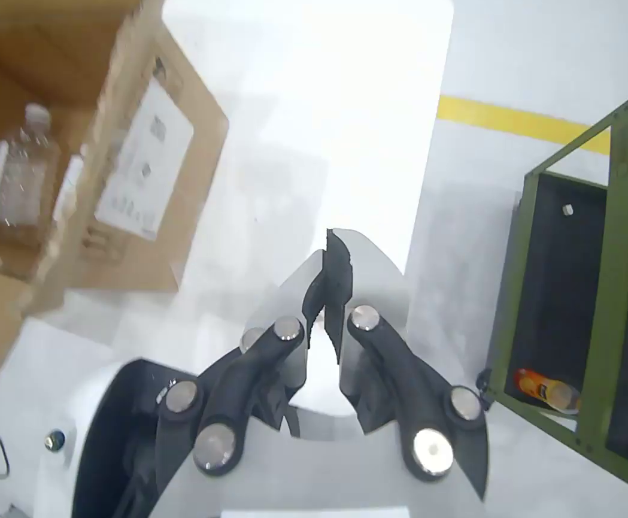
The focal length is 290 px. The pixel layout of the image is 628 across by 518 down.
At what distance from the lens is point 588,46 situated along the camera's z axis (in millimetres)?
950

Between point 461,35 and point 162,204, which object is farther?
point 461,35

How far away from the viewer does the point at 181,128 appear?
0.942ft

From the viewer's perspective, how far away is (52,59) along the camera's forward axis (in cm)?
29.8

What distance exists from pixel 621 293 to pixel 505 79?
931mm

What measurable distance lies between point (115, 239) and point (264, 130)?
0.740ft

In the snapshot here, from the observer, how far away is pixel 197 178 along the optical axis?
33.9cm

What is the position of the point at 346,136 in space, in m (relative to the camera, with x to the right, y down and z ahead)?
(0.039, -0.157, 0.360)

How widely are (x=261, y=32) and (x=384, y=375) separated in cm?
49.0

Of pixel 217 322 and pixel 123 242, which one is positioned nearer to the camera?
pixel 123 242

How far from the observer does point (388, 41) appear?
1.215ft

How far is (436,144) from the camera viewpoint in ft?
3.135

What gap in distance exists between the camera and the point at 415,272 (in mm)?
917

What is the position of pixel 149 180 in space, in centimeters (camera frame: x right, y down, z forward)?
(-15.0, -7.1, 26.3)

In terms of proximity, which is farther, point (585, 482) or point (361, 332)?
point (585, 482)

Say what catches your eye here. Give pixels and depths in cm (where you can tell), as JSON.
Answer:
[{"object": "green rack", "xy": [611, 258], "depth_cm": 45.2}, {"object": "orange bottle", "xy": [545, 390], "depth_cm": 63.2}, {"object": "clear bottle", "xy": [15, 175]}]

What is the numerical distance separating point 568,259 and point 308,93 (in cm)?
85.2

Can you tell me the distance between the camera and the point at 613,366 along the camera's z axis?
404mm
